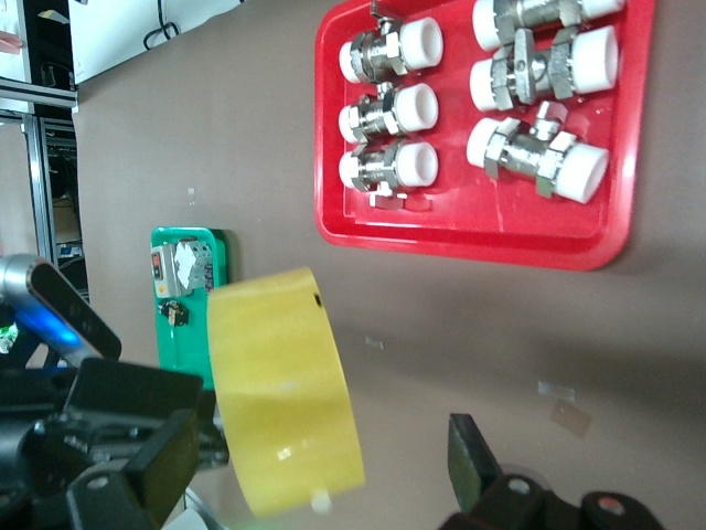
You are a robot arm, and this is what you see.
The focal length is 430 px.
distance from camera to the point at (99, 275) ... 118.9 cm
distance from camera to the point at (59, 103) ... 113.9 cm
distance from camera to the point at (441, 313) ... 44.4 cm
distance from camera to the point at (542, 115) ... 30.9 cm
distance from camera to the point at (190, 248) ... 72.4 cm
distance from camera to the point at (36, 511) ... 10.2 cm
